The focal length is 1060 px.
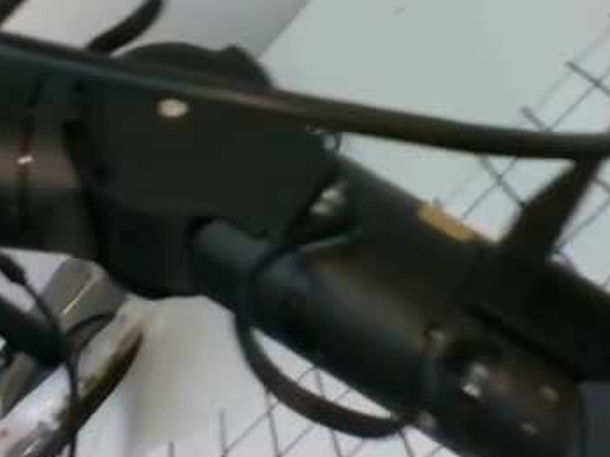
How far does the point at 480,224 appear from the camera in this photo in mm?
606

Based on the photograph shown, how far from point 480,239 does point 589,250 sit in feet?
0.785

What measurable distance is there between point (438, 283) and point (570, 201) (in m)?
0.042

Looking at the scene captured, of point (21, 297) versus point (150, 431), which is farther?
point (21, 297)

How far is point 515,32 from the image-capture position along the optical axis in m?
0.728

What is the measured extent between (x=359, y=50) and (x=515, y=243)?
704 millimetres

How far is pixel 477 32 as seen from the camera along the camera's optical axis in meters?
0.779

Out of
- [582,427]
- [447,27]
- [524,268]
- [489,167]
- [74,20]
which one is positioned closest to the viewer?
[582,427]

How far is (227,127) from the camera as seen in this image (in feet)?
0.950

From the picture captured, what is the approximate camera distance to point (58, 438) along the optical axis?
0.933m

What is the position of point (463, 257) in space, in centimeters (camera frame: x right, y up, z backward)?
(4.2, -0.8, -28.1)

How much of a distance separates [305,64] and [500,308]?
0.817 m

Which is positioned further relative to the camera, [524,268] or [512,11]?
[512,11]

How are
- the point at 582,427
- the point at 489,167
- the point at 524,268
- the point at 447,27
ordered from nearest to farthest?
1. the point at 582,427
2. the point at 524,268
3. the point at 489,167
4. the point at 447,27

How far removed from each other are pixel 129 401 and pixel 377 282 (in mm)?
618

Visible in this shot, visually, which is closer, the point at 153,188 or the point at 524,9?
the point at 153,188

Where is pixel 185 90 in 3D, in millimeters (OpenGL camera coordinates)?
(-30, 34, -267)

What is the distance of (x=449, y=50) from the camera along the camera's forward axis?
0.799 meters

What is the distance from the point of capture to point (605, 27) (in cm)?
63.3

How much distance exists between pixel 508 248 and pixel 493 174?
36.0 centimetres

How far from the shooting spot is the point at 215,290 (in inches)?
11.47

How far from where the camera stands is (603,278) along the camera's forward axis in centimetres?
48.9

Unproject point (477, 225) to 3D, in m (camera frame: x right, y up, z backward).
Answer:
(0.099, 0.001, -0.609)
